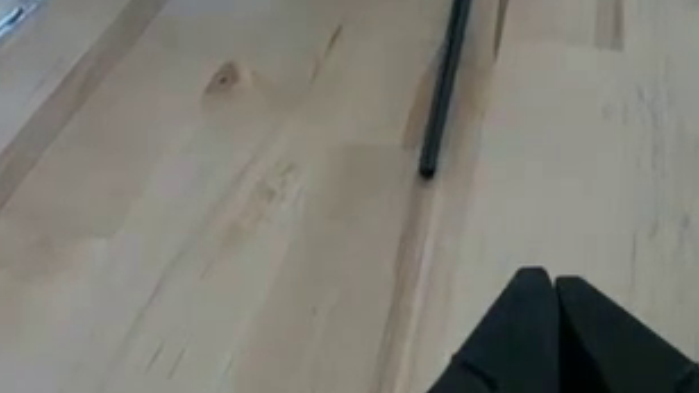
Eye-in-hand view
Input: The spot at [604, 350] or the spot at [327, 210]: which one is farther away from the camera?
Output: the spot at [327, 210]
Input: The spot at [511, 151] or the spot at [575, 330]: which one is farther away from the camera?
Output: the spot at [511, 151]
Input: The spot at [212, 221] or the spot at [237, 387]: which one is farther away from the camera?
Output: the spot at [212, 221]
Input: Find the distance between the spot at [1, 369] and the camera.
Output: approx. 178 millimeters
